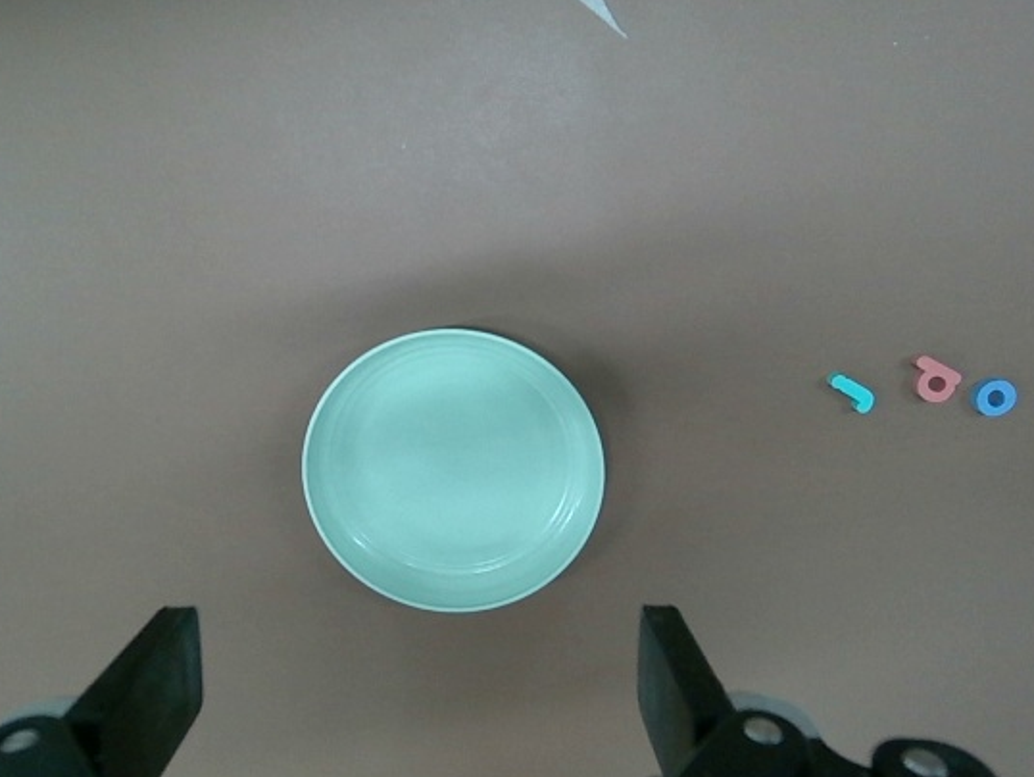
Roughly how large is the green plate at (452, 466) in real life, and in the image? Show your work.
Physical size: about 19.5 cm
Edge pixels: (302, 470), (602, 470)
Size in pixels = 602 - 302 = 300 px
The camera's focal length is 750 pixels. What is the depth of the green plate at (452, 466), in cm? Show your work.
Depth = focal length * physical size / size in pixels = 750 * 19.5 / 300 = 48.8 cm
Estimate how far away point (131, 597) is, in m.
0.540
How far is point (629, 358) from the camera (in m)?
0.491
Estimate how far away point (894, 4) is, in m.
0.442
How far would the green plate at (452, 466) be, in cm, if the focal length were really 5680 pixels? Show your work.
Depth = focal length * physical size / size in pixels = 5680 * 19.5 / 300 = 369.2 cm
